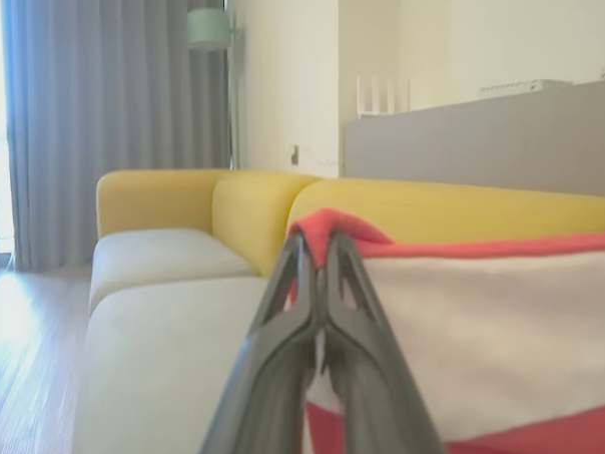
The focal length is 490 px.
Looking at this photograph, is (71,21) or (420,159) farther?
(71,21)

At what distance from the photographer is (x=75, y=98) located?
338.3 cm

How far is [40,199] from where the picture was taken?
132.65 inches

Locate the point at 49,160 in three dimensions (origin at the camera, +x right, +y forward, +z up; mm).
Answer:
(-1731, 3363, 455)

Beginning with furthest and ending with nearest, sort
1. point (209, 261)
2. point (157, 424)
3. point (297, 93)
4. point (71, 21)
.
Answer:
point (71, 21)
point (297, 93)
point (209, 261)
point (157, 424)

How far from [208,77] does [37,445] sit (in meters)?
2.93

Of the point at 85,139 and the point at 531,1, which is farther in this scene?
the point at 85,139

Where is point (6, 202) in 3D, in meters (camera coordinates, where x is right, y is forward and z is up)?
(-1.997, 3.322, 0.163)

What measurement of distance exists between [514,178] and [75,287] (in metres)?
2.63

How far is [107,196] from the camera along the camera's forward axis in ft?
9.04

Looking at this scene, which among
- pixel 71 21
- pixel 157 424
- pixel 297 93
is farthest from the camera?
pixel 71 21

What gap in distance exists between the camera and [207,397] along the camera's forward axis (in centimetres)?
79.1

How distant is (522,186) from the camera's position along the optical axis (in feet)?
3.52

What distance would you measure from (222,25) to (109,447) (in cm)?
295.6

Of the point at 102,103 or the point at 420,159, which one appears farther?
the point at 102,103

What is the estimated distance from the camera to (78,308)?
2527mm

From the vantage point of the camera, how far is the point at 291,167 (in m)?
2.49

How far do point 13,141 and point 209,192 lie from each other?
1.52 metres

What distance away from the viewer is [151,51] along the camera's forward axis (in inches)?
139.06

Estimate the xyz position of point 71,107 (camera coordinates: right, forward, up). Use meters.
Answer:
(-1.596, 3.379, 0.828)

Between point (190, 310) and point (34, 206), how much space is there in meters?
2.65

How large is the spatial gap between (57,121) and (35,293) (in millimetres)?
1239

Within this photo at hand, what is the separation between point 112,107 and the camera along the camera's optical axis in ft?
11.39
